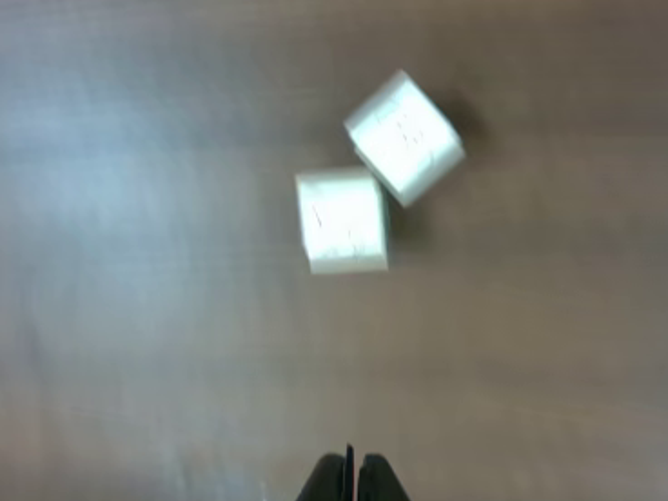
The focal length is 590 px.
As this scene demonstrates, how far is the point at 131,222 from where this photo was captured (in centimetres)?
27.3

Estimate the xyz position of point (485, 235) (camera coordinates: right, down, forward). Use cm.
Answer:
(6.4, -0.6, 24.6)

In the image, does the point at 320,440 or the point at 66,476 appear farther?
the point at 66,476

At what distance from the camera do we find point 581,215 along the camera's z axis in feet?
0.782

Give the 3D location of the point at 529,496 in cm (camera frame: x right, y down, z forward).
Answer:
(8.6, 10.9, 25.4)

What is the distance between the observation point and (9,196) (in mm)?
283

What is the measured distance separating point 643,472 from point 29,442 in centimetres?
28.9

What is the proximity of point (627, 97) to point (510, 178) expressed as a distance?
0.180 ft

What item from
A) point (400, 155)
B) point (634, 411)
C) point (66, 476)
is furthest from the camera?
point (66, 476)

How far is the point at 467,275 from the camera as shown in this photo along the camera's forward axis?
249mm

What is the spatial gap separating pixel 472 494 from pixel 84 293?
20.2 cm

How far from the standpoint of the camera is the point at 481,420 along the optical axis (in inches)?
10.00

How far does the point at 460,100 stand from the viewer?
243 millimetres

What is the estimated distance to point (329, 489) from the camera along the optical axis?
3.02 inches

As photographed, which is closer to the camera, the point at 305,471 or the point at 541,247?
the point at 541,247

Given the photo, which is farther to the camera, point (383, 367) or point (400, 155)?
point (383, 367)

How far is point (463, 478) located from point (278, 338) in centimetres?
10.4

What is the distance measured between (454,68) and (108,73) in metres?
0.153

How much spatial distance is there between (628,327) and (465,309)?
0.068 meters

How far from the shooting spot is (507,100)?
0.785 feet

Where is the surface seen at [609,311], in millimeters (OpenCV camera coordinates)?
(115, 25, 240)

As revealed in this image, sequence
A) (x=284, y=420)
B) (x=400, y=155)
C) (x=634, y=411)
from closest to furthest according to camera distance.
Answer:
(x=400, y=155) < (x=634, y=411) < (x=284, y=420)

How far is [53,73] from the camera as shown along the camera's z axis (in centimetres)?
27.3
